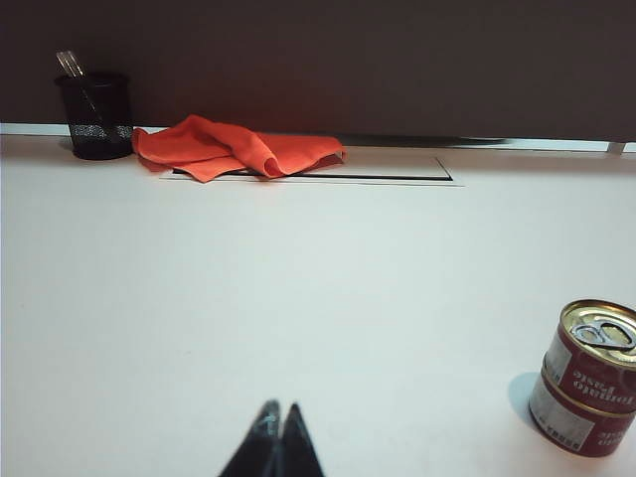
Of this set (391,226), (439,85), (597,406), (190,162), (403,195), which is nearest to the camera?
(597,406)

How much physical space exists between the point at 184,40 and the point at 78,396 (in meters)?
0.51

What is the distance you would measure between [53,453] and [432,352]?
0.24 metres

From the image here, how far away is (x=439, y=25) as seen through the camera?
2.078 ft

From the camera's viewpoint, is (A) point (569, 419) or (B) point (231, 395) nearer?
(A) point (569, 419)

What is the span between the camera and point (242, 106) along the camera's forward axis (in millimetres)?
685

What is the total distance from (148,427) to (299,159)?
426mm

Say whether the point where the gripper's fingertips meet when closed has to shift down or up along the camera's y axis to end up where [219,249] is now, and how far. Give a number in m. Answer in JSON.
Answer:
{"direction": "up", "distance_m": 0.028}

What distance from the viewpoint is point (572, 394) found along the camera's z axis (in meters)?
0.25

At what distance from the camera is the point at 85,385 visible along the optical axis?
0.29 meters

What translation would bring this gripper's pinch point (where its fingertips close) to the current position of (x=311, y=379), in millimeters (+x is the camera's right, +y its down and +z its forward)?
(-1, 55, 207)

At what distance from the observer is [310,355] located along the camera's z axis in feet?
1.05

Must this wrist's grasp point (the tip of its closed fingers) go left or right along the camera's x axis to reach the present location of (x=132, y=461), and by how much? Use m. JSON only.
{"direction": "left", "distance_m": 0.096}

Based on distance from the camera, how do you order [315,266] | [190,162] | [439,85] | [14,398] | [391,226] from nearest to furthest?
[14,398] < [315,266] < [391,226] < [190,162] < [439,85]

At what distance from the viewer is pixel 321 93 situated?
0.68m

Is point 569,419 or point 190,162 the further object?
point 190,162

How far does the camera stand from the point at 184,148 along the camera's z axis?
2.119 ft

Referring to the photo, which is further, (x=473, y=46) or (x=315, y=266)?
(x=473, y=46)

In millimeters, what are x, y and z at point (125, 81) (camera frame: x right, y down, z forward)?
(-277, -218, 627)

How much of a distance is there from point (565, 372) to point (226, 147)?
20.85 inches

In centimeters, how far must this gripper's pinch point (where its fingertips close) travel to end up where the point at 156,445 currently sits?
19.8

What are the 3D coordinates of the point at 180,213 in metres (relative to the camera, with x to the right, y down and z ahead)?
(-0.162, -0.030, 0.500)

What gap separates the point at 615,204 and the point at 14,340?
0.65 m

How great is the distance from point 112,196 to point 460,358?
1.392 ft

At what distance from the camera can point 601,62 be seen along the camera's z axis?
26.29 inches

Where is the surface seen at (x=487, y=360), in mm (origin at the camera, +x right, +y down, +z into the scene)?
(116, 87, 325)

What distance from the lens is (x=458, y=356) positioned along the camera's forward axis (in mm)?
327
